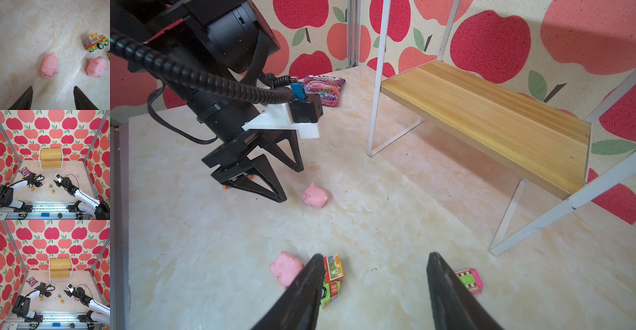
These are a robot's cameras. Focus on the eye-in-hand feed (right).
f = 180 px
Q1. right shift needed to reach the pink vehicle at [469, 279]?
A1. yes

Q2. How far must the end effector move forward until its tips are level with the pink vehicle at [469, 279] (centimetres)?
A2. 8.6 cm

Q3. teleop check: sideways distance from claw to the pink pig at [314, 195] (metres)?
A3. 0.103 m left

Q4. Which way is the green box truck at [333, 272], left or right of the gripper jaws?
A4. left

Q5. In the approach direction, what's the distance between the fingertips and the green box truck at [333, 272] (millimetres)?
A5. 90 mm

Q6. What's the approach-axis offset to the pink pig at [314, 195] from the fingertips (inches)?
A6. 7.8 in

